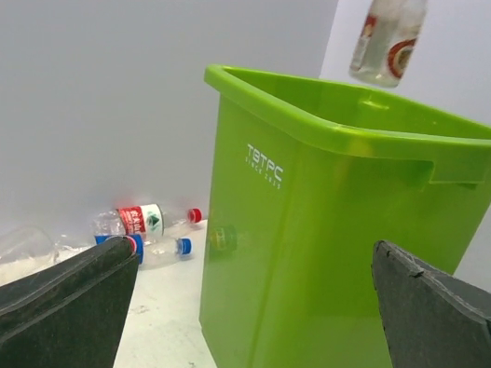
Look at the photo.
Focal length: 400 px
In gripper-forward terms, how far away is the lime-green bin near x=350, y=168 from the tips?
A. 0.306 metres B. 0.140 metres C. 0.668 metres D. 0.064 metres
B
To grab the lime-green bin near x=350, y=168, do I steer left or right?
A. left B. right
B
